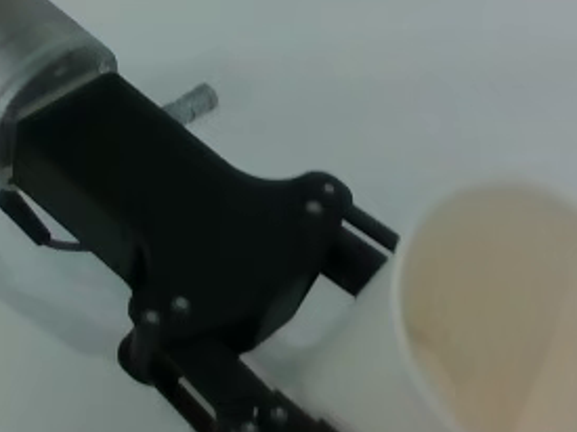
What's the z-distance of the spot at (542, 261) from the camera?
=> around 35.0 cm
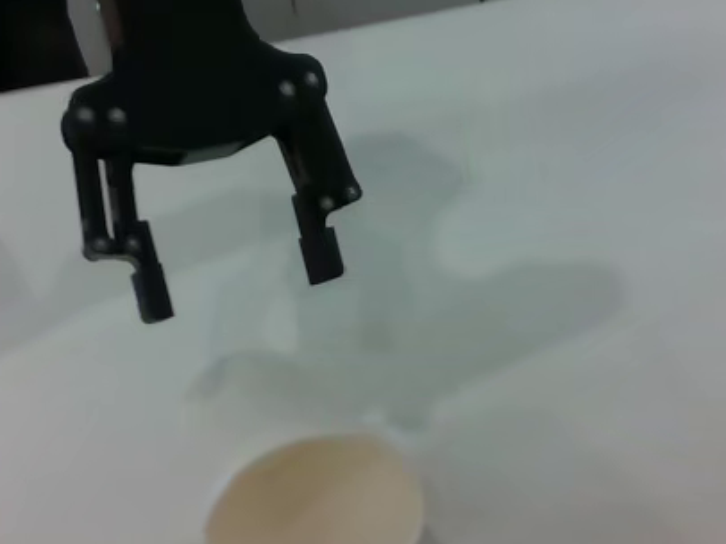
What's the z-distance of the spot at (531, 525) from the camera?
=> around 40.0 cm
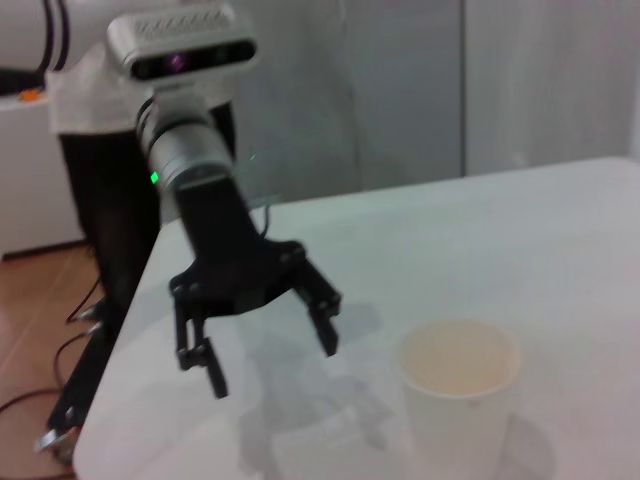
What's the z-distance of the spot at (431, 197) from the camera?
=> around 76.3 cm
